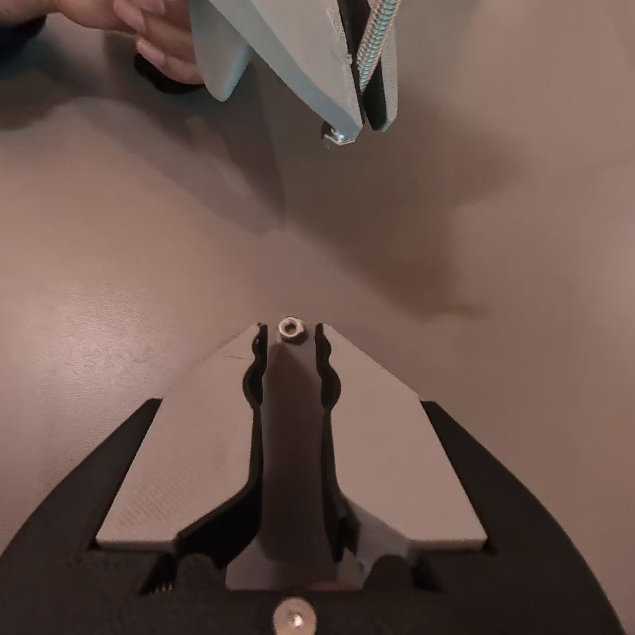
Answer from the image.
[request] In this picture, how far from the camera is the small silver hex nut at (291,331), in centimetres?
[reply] ~16.4 centimetres
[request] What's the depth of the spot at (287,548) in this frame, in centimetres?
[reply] ~12.9 centimetres
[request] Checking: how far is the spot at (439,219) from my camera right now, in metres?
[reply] ~0.195 metres
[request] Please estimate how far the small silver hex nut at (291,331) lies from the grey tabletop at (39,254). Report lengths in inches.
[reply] ~4.8 inches
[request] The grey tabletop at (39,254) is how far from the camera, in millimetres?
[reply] ~170 millimetres
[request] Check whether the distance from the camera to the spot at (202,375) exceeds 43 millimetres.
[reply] yes
